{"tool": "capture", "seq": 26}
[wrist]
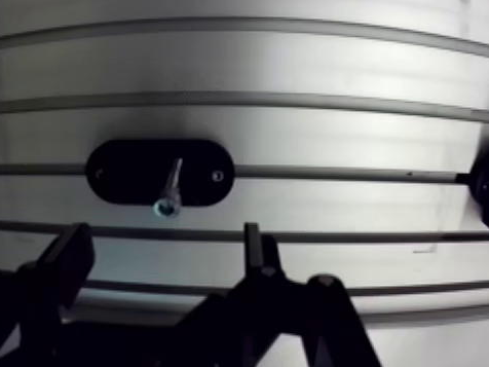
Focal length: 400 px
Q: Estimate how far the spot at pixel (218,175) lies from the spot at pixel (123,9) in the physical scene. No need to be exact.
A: Roughly 0.13 metres in a straight line.
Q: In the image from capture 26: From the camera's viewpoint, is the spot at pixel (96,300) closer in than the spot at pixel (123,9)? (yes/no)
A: no
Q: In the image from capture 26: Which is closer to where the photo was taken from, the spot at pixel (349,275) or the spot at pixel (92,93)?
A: Closer: the spot at pixel (92,93)
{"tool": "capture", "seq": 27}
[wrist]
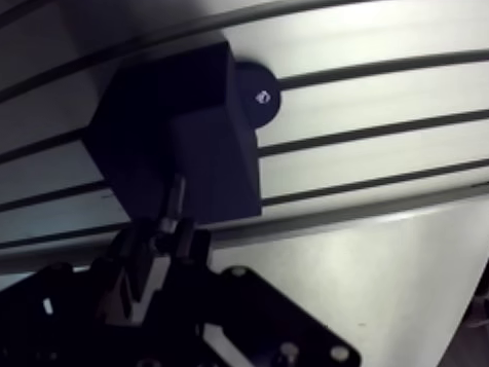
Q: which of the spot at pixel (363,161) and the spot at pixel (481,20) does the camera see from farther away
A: The more distant is the spot at pixel (363,161).
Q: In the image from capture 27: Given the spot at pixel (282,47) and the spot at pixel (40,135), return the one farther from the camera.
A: the spot at pixel (40,135)
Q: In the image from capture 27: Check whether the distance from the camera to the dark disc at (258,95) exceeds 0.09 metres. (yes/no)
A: yes
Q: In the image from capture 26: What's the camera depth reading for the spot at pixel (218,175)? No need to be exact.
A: The depth is 0.26 metres.
